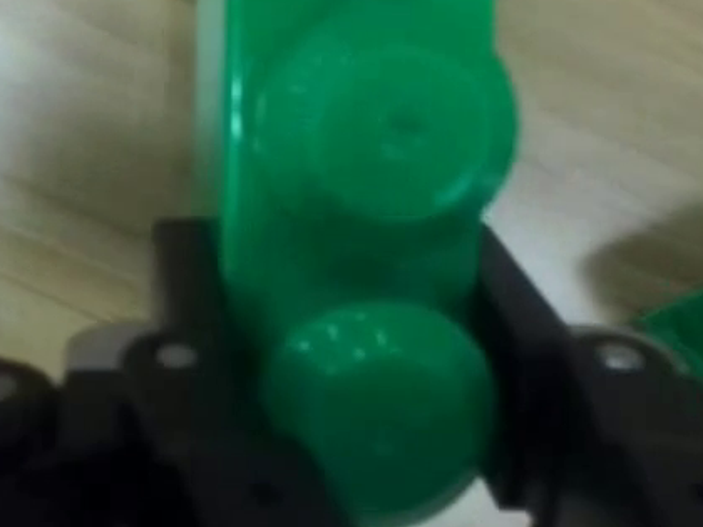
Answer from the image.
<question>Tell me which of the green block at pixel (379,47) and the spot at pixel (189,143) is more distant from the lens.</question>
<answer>spot at pixel (189,143)</answer>
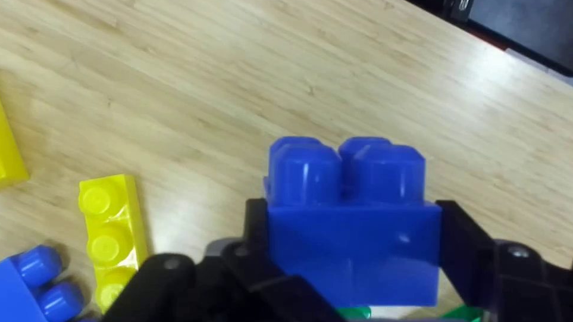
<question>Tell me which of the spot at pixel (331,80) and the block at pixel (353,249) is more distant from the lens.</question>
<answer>spot at pixel (331,80)</answer>
